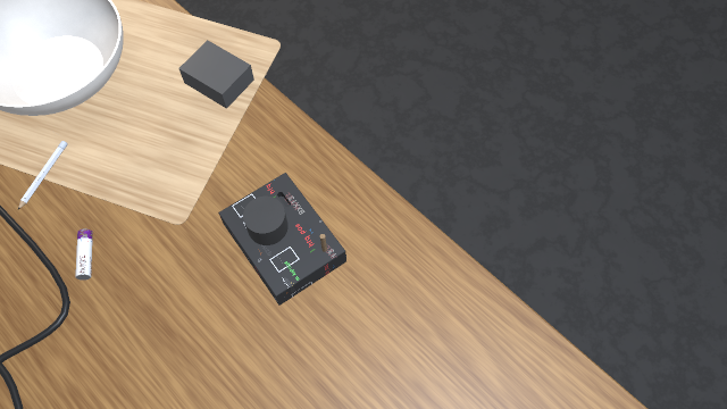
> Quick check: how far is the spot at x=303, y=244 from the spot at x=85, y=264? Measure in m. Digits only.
0.216
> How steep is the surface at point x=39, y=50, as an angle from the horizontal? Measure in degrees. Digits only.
1
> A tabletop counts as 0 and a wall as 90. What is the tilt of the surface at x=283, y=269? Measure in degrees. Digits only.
0
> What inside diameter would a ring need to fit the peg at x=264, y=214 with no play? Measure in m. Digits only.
0.040
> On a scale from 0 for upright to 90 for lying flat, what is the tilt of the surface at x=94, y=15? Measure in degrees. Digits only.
38
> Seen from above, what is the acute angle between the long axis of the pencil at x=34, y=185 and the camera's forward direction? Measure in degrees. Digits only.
23
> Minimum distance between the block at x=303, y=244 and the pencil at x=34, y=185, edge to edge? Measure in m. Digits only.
0.201
